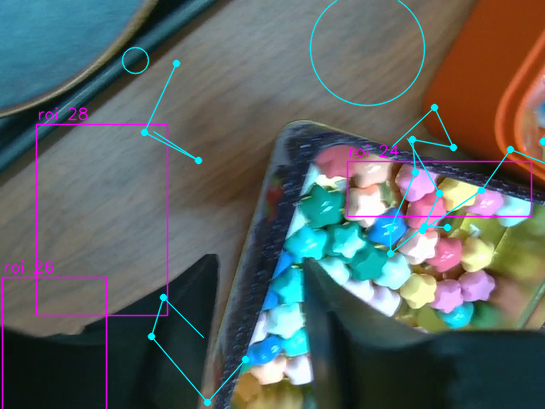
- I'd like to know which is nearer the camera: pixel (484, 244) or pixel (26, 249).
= pixel (26, 249)
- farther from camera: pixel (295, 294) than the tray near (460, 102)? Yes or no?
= Yes
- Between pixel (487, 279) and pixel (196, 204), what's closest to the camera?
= pixel (196, 204)
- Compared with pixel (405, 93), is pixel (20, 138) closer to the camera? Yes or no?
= Yes
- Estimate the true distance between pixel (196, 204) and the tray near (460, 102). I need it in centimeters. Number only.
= 14.1
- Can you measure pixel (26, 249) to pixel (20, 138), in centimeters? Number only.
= 6.9
